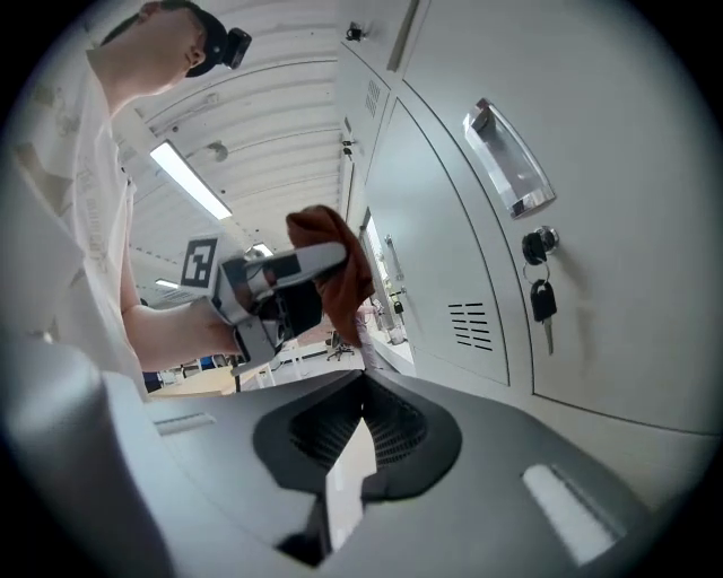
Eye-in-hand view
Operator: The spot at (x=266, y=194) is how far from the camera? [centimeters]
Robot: about 203.1 cm
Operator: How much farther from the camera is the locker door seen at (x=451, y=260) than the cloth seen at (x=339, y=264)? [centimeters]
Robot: about 2.8 cm
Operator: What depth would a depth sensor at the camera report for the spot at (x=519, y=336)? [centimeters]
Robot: about 12.6 cm
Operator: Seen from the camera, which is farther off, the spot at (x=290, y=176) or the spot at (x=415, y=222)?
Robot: the spot at (x=290, y=176)
